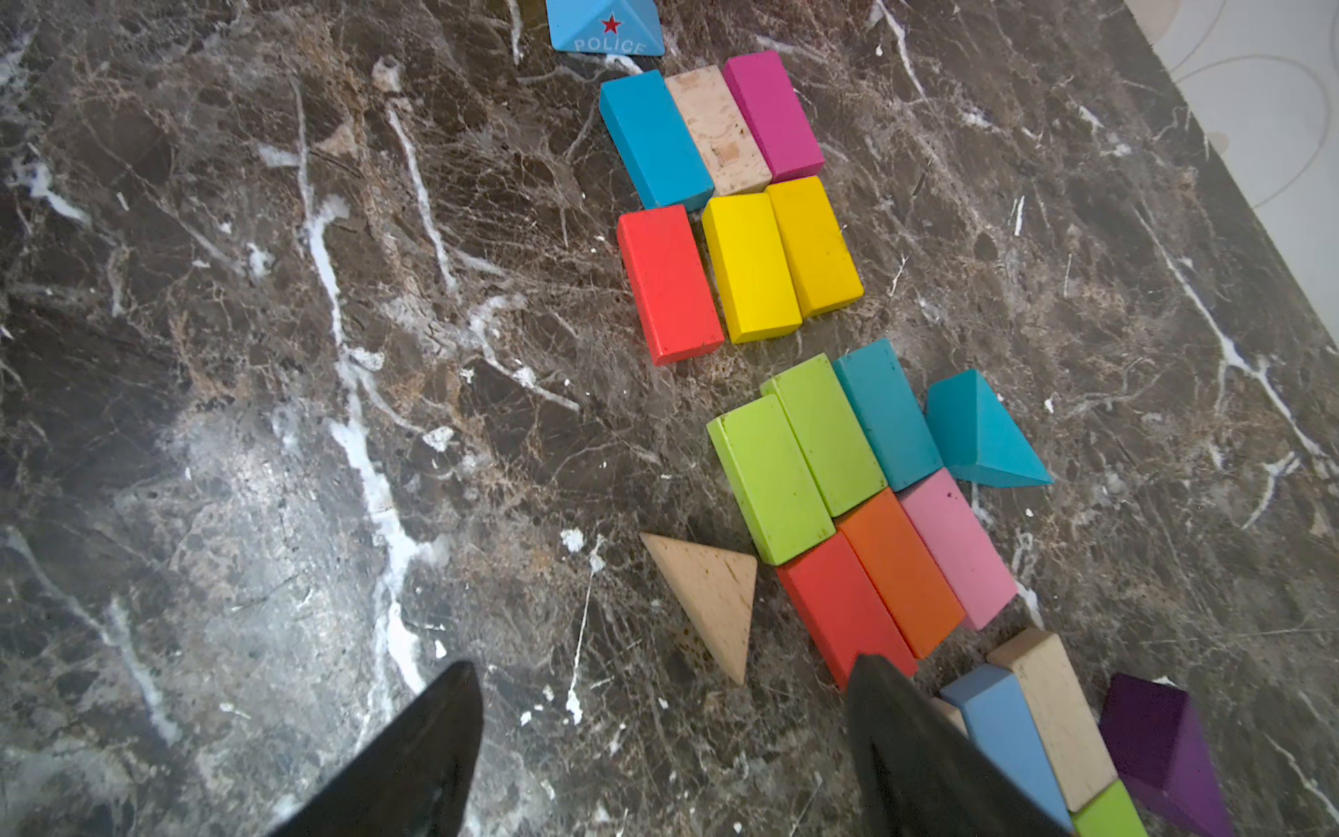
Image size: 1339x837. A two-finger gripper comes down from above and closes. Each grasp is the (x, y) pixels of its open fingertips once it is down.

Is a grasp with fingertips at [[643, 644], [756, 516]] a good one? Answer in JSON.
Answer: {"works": true}

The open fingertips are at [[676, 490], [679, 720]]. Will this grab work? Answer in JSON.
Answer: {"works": false, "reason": "slips"}

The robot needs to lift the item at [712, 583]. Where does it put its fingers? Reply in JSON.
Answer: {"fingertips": [[652, 621], [752, 536]]}

